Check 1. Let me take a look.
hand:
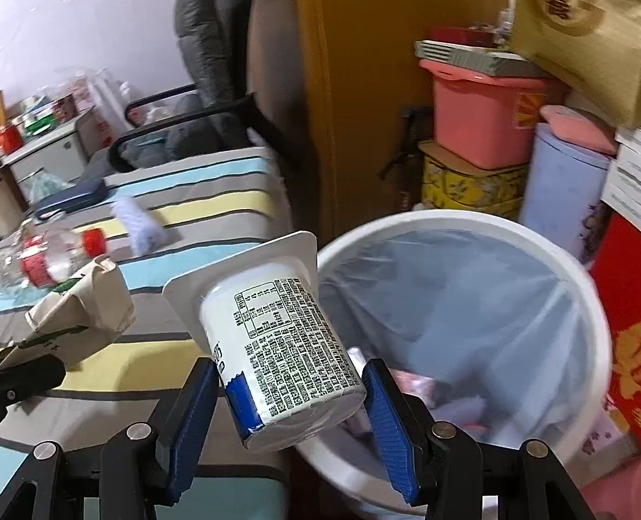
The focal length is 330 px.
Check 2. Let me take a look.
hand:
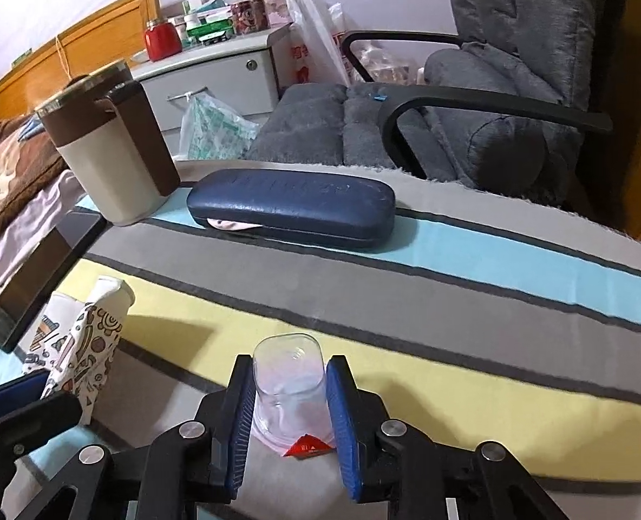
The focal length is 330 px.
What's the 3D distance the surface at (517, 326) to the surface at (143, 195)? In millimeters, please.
287
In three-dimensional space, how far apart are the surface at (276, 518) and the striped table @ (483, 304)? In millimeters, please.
147
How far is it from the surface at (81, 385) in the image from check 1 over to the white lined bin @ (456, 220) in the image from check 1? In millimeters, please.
337
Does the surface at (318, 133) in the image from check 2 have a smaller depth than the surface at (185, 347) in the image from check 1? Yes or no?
No.
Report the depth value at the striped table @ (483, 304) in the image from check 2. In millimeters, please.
166
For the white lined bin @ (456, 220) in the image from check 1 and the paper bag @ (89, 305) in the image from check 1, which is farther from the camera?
white lined bin
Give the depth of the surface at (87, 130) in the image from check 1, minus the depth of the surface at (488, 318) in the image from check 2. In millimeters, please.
648
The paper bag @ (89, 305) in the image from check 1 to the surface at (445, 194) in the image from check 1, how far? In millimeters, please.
712
